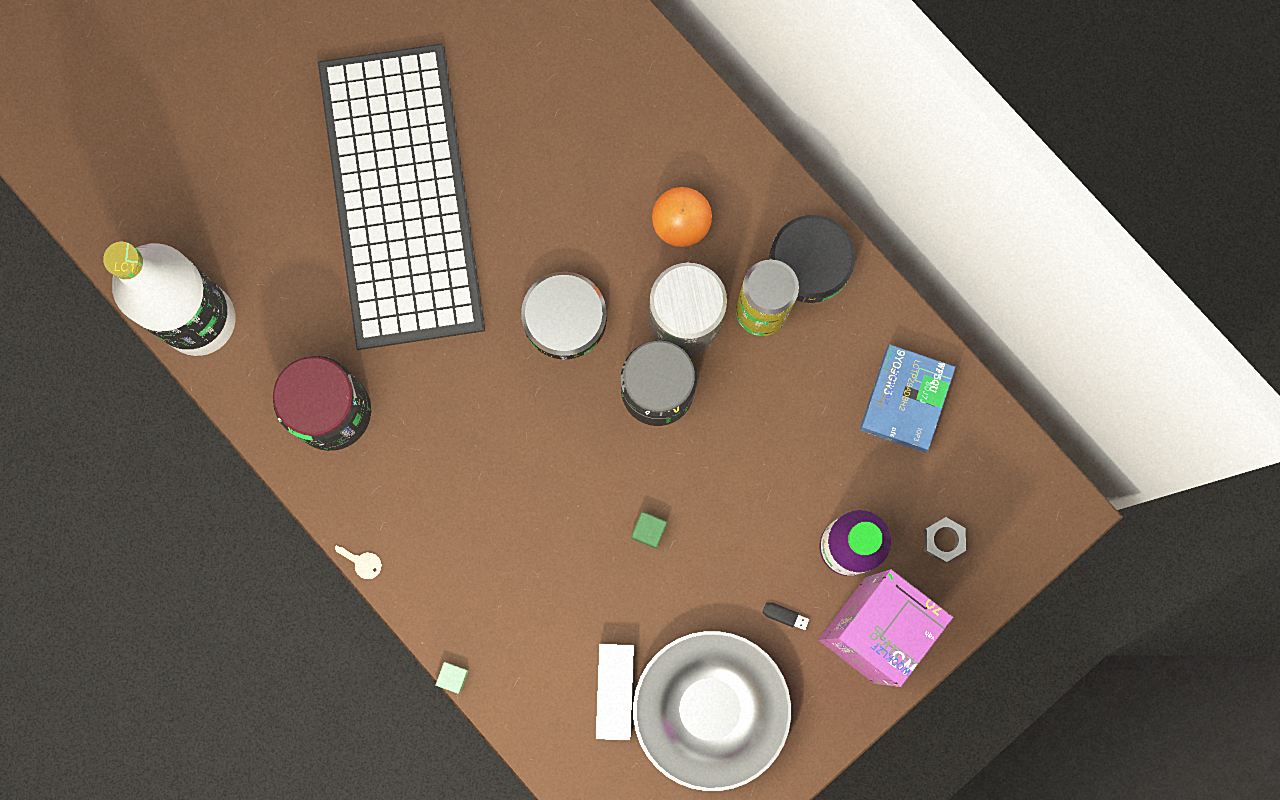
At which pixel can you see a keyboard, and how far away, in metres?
(400,197), 1.971 metres

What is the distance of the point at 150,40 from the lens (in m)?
2.005

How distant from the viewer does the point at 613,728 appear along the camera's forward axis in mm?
1877

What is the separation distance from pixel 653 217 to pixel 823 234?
17.1 cm

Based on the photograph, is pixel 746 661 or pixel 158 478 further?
pixel 158 478

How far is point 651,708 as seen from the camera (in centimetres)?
190.1

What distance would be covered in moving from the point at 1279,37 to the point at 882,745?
1.114 m

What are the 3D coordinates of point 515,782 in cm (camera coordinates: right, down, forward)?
(-16.3, 50.0, 254.1)

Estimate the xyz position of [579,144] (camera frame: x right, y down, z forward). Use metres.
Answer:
(-0.062, -0.262, 1.993)

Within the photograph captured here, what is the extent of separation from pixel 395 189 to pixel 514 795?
0.930 meters

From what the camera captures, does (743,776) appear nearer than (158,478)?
Yes

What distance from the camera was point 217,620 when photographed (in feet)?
8.420

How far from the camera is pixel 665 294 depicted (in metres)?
1.862

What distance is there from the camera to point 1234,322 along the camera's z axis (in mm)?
2626

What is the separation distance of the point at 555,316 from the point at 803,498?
1.009 ft

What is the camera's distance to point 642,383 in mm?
1854

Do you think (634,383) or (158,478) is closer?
(634,383)

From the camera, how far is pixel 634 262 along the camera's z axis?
197.7 cm
